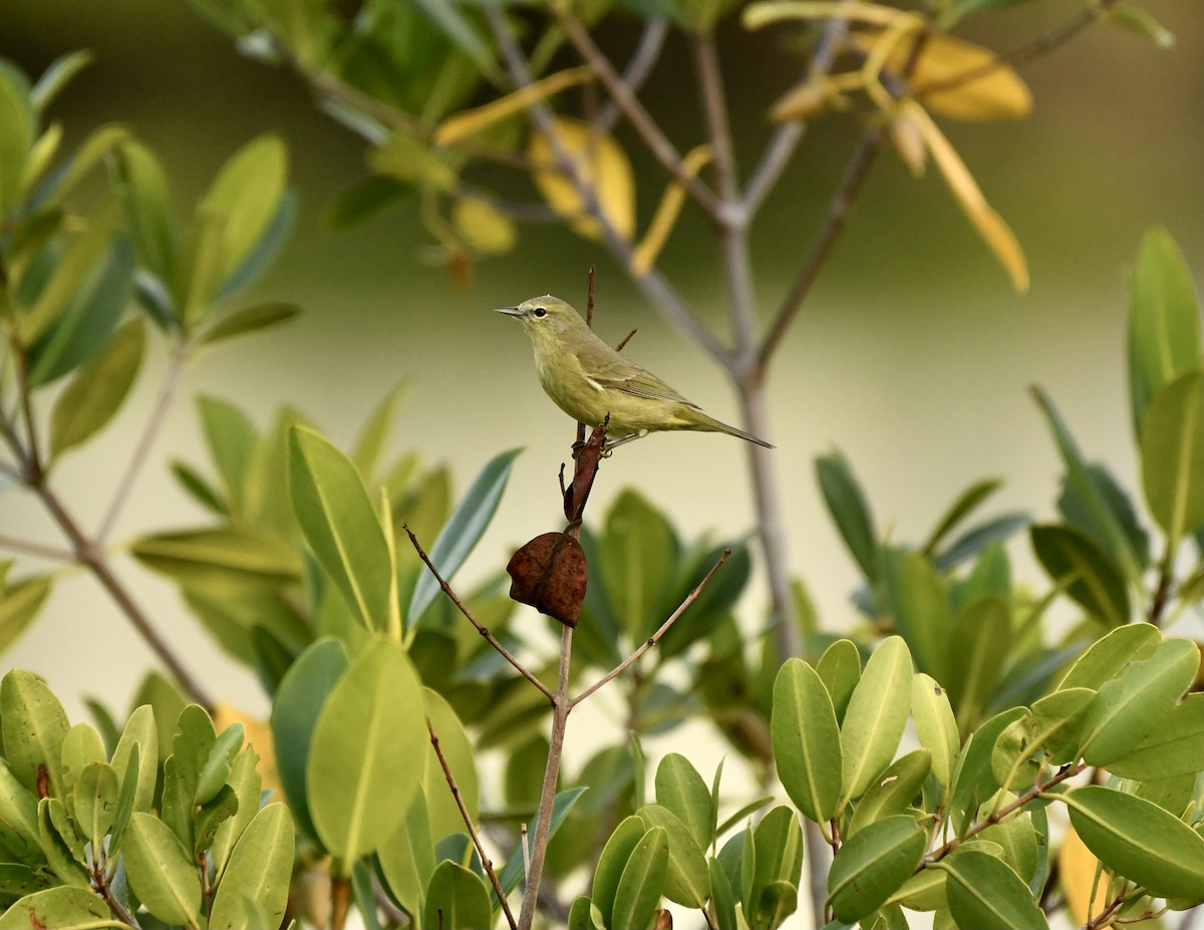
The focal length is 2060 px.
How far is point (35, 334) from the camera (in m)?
0.972
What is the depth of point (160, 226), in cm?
100.3
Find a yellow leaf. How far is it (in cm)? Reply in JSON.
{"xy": [970, 197], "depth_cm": 95.3}
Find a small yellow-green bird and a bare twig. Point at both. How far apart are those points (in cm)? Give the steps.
Small yellow-green bird: pixel (606, 378), depth: about 71.9 cm
Bare twig: pixel (636, 113), depth: about 106.5 cm
Gap across the image: about 15.2 cm
Depth gap = 106.5 - 71.9 = 34.6 cm
Distance = sqrt(gap across the image^2 + depth gap^2) = sqrt(15.2^2 + 34.6^2) = 37.8 cm
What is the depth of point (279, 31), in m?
1.100
